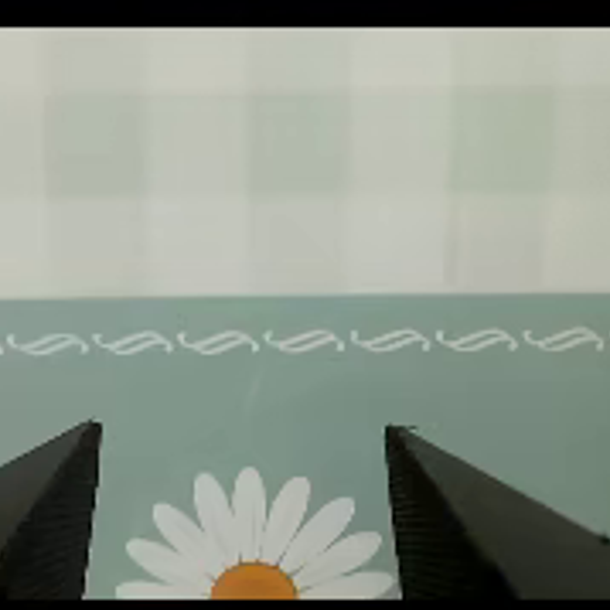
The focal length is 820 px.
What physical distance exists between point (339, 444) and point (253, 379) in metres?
0.044

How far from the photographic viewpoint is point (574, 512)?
0.347 metres

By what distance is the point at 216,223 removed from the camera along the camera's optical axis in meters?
0.321

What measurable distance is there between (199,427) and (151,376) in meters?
0.029

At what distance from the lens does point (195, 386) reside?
0.330 metres

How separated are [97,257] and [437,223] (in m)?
0.135

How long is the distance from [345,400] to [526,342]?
0.249 feet

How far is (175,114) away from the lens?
0.313m

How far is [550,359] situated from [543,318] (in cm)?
1.7

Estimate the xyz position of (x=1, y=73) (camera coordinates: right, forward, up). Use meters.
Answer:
(-0.115, 0.308, 0.089)

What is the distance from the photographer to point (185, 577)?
34.3 centimetres

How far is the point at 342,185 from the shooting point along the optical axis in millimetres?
321

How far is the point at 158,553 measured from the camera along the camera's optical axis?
0.341m

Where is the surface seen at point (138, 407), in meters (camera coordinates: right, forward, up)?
(-0.068, 0.331, -0.042)

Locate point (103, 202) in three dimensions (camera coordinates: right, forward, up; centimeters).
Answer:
(-7.9, 31.8, 4.0)

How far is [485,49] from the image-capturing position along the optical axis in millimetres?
314

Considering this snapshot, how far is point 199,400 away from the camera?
0.331m

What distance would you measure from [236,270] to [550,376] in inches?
5.26
